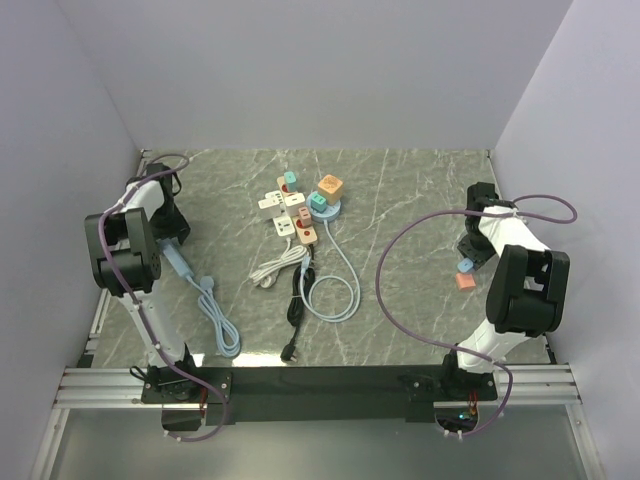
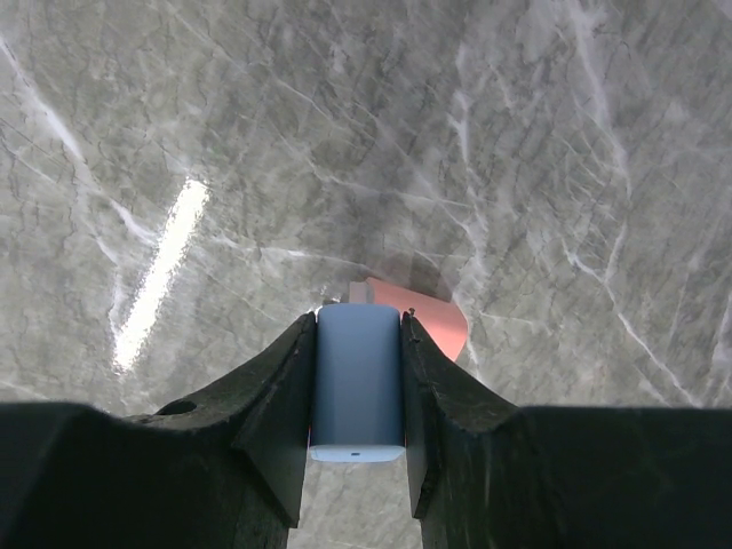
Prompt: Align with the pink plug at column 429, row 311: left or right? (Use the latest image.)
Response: Right.

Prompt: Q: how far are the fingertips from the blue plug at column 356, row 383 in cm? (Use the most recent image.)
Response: About 2.7 centimeters.

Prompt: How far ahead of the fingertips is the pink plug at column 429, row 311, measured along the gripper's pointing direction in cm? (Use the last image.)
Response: About 2.4 centimeters.

